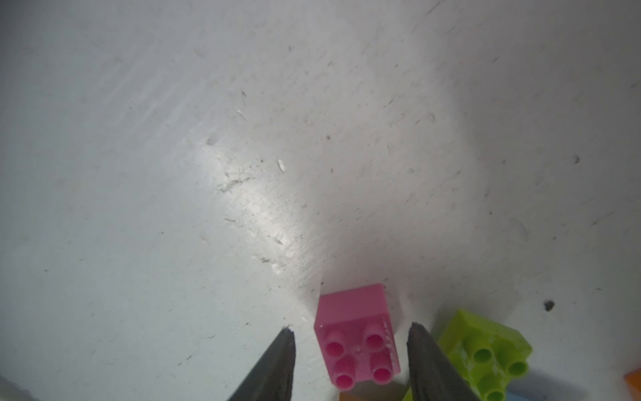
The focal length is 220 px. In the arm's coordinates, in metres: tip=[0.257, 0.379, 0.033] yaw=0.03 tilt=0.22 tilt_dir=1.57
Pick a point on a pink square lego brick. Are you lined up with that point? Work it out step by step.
Pink square lego brick: at (357, 340)
Going straight down, the gripper lands at: (338, 335)
Gap right in the picture ≈ 0.008 m
Gap up in the picture ≈ -0.002 m
Picture right, in the arm's axes = (cos(yaw), sin(yaw)) = (cos(0.03), sin(0.03)) = (1.000, 0.030)
Picture up, in the arm's axes = (-sin(yaw), cos(yaw)) = (-0.030, 1.000)
Move = gap right × picture right + gap up × picture up = 0.008 × (1.000, 0.030) + (-0.002) × (-0.030, 1.000) = (0.008, -0.002) m
Target = tip + move = (0.257, 0.379) + (0.008, -0.002) = (0.265, 0.377) m
Distance to move = √(0.008² + (-0.002)²) = 0.008 m
Lined up (within 0.02 m)? 0.008 < 0.02, so yes
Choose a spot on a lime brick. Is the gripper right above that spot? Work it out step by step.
Lime brick: at (486, 350)
Going straight down, the gripper lands at: (338, 335)
Gap right in the picture ≈ 0.062 m
Gap up in the picture ≈ -0.006 m
Picture right, in the arm's axes = (cos(yaw), sin(yaw)) = (cos(0.03), sin(0.03)) = (1.000, 0.030)
Picture up, in the arm's axes = (-sin(yaw), cos(yaw)) = (-0.030, 1.000)
Move = gap right × picture right + gap up × picture up = 0.062 × (1.000, 0.030) + (-0.006) × (-0.030, 1.000) = (0.062, -0.004) m
Target = tip + move = (0.257, 0.379) + (0.062, -0.004) = (0.319, 0.375) m
Distance to move = √(0.062² + (-0.004)²) = 0.062 m
Lined up (within 0.02 m)? 0.062 ≥ 0.02, so no
